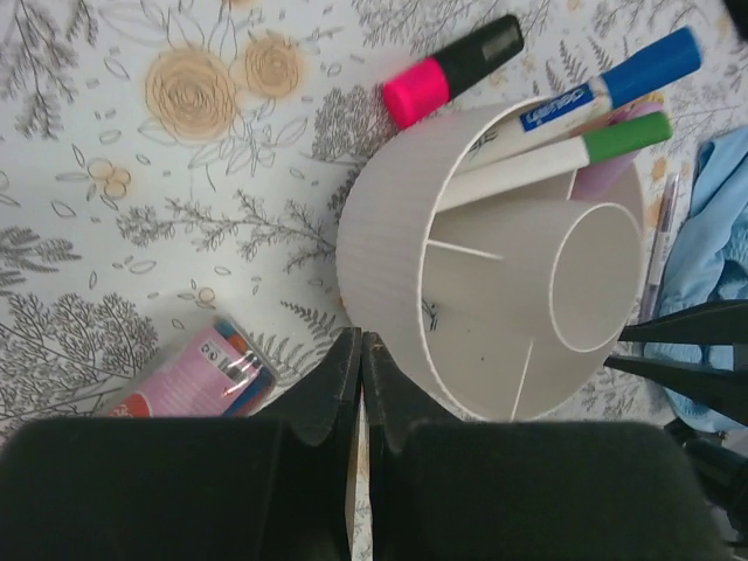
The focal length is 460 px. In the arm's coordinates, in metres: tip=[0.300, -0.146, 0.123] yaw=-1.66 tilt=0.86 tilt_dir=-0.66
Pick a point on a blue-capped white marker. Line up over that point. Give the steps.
Blue-capped white marker: pixel (671, 57)
Where the gripper would land: (255, 287)
Offset right in the picture ≈ 0.114 m
Offset up in the picture ≈ 0.097 m
Picture right, in the arm's axes = (cos(yaw), sin(yaw)) = (cos(-1.66), sin(-1.66)) = (-0.089, -0.996)
Picture up, in the arm's axes = (-sin(yaw), cos(yaw)) = (0.996, -0.089)
Move = offset right · picture right + offset up · picture up = 0.114 · (-0.089, -0.996) + 0.097 · (0.996, -0.089) = (0.086, -0.122) m
Goal = tip + move = (0.300, -0.146) + (0.086, -0.122) = (0.386, -0.268) m
Distance to move = √(0.086² + (-0.122)²) = 0.149 m
Lined up to begin with (within 0.02 m)? 0.149 ≥ 0.02, so no
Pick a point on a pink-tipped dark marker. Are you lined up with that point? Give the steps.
Pink-tipped dark marker: pixel (416, 92)
Where the gripper would land: (255, 287)
Offset right in the picture ≈ 0.084 m
Offset up in the picture ≈ 0.101 m
Picture right, in the arm's axes = (cos(yaw), sin(yaw)) = (cos(-1.66), sin(-1.66)) = (-0.089, -0.996)
Picture up, in the arm's axes = (-sin(yaw), cos(yaw)) = (0.996, -0.089)
Move = offset right · picture right + offset up · picture up = 0.084 · (-0.089, -0.996) + 0.101 · (0.996, -0.089) = (0.093, -0.093) m
Goal = tip + move = (0.300, -0.146) + (0.093, -0.093) = (0.393, -0.239) m
Distance to move = √(0.093² + (-0.093)²) = 0.132 m
Lined up (within 0.02 m)? 0.132 ≥ 0.02, so no
